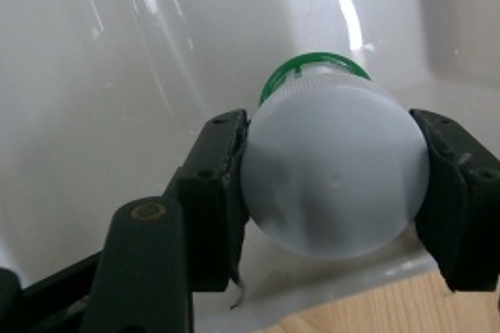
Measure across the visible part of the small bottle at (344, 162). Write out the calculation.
Real size ~ 3.9 cm
Endpoints: (250, 131), (426, 189)
Apparent size = sqrt((426 - 250)**2 + (189 - 131)**2) = 185 px
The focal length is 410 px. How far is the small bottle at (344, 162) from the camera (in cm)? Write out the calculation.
Depth = focal length * real size / apparent size = 410 * 3.9 / 185 = 8.6 cm
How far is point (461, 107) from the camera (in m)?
0.17
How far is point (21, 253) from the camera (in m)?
0.09
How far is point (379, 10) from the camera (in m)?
0.20
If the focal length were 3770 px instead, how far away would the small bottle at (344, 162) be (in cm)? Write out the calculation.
Depth = focal length * real size / apparent size = 3770 * 3.9 / 185 = 79.5 cm
